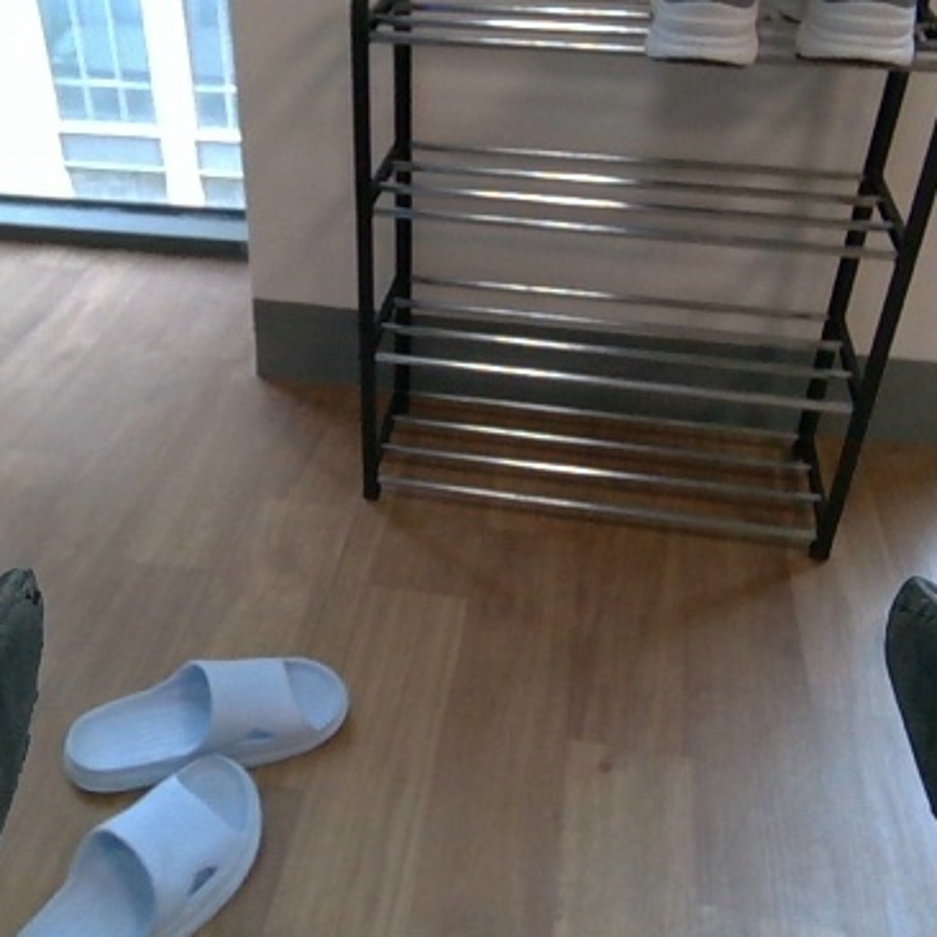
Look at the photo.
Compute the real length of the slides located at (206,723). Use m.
0.232m
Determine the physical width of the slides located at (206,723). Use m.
0.075m
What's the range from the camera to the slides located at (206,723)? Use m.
0.821m
